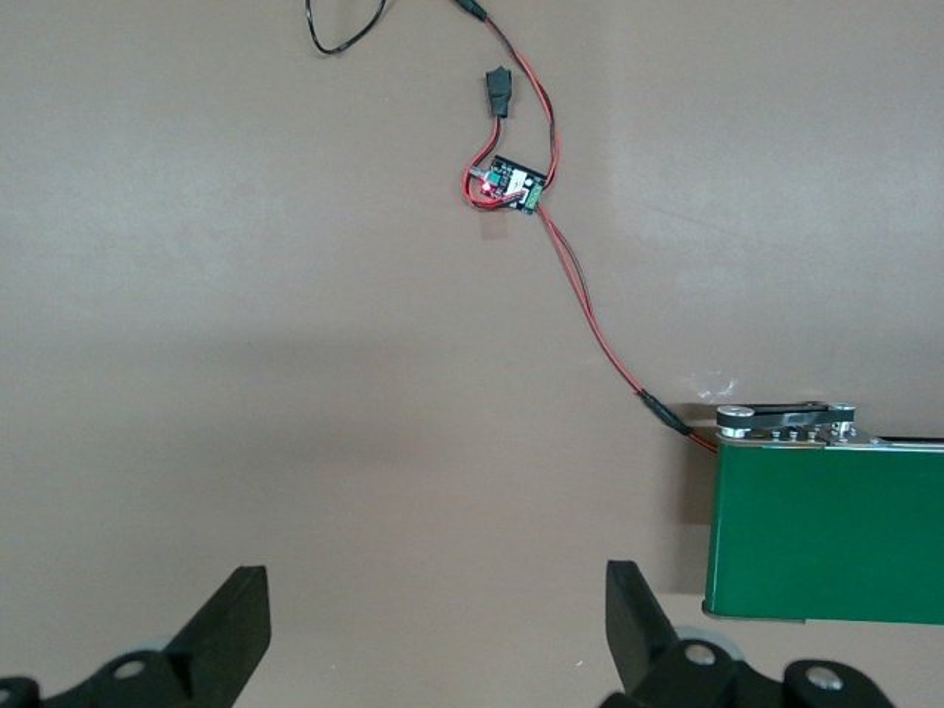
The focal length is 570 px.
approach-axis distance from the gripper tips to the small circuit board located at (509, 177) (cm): 34.0
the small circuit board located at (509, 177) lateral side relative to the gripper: right
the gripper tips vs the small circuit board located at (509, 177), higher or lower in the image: lower
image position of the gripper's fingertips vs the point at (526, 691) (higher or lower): higher
